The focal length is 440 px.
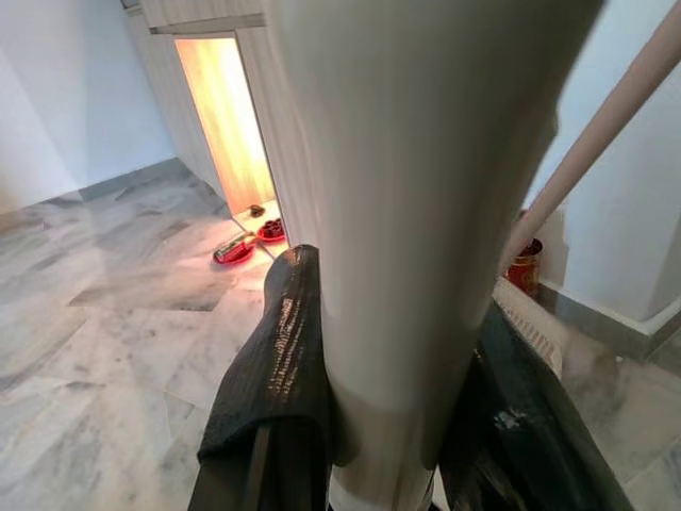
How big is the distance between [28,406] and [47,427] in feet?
0.404

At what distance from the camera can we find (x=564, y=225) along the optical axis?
97.4 cm

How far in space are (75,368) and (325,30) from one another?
56.75 inches

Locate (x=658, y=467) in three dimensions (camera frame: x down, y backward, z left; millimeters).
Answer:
(386, -788, -562)

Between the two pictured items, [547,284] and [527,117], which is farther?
[547,284]

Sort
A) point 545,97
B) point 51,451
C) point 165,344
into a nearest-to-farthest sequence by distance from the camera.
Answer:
point 545,97, point 51,451, point 165,344

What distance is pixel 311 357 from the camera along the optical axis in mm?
62

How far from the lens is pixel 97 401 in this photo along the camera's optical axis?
3.613ft

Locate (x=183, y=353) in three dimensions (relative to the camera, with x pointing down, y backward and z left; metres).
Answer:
(0.277, -1.202, 0.454)

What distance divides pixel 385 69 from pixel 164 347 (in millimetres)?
1329

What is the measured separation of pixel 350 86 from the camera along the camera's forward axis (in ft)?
0.179

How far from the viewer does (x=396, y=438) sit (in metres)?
0.064

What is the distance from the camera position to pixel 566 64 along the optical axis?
60mm

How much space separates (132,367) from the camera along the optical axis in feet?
3.891

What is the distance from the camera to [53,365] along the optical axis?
1248 mm

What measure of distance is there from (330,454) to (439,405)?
18mm

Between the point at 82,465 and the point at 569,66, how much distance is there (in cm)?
119.1

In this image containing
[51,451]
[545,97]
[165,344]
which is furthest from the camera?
[165,344]

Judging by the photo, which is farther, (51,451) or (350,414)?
(51,451)

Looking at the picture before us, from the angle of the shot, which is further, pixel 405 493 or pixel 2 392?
pixel 2 392

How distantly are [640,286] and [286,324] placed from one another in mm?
1022

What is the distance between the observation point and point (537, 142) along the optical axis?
0.206ft

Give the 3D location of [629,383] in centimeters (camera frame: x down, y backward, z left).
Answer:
(27.4, -91.7, -59.6)
